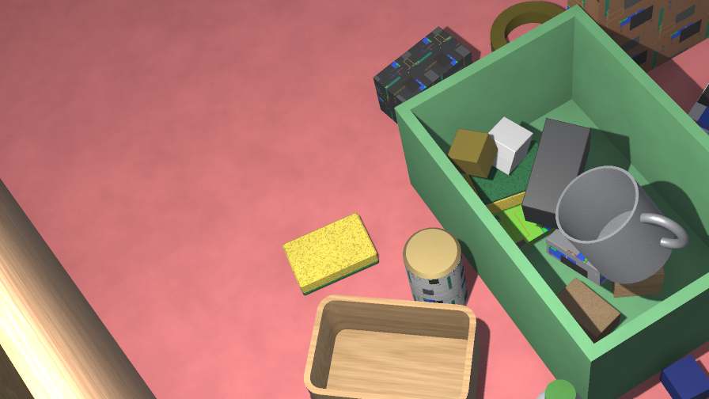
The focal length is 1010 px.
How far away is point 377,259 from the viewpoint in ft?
4.163

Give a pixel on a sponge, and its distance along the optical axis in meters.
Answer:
[331,253], 1.266 meters

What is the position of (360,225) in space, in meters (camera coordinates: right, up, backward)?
(0.008, -0.033, -1.281)

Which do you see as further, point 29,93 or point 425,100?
point 29,93

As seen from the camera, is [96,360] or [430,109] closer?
[96,360]

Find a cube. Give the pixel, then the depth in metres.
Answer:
(472, 153), 1.158 metres

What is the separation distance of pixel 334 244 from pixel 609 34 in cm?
42.8

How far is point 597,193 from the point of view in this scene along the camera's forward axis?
1090mm

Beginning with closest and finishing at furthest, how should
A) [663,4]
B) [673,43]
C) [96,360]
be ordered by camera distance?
[96,360] < [663,4] < [673,43]

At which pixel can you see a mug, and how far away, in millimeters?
[604, 212], 1113 millimeters

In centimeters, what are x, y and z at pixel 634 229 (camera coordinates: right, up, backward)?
(28.0, -3.0, -101.1)

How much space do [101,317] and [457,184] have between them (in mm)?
506

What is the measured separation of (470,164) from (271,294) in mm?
311

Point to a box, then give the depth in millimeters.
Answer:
(589, 310), 1165 millimeters

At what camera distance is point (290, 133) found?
4.615ft

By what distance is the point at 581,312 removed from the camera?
3.826 ft

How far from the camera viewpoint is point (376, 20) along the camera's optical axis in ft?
4.879

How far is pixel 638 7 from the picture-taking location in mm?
1233

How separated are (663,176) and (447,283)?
12.11 inches

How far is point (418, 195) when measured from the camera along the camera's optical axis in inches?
52.00

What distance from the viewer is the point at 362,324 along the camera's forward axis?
1.215m
